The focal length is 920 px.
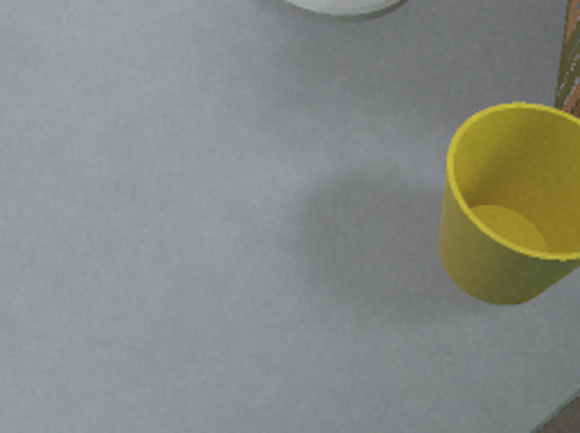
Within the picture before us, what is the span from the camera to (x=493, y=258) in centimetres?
45.1

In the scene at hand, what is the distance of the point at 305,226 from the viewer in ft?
1.701

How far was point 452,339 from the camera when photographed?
49.4cm

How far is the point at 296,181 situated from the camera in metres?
0.532

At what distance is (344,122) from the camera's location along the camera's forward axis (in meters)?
0.556

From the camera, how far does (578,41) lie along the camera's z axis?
550mm
